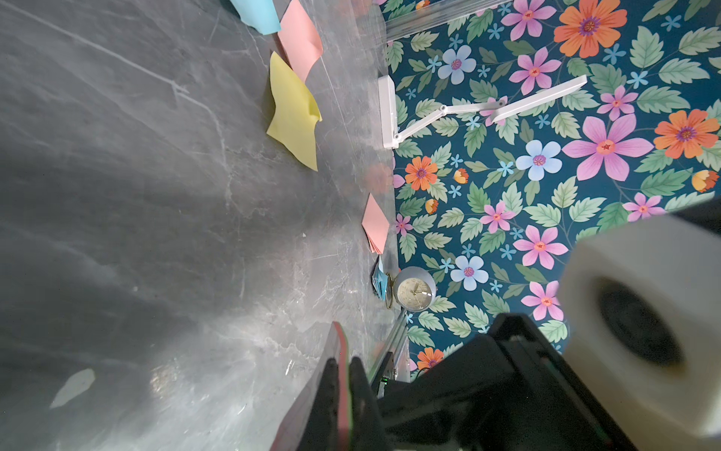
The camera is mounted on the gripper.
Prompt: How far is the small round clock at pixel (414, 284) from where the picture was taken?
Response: roughly 524 mm

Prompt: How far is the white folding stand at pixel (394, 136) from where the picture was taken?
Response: roughly 573 mm

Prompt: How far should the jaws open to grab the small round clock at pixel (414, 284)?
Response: roughly 84 mm

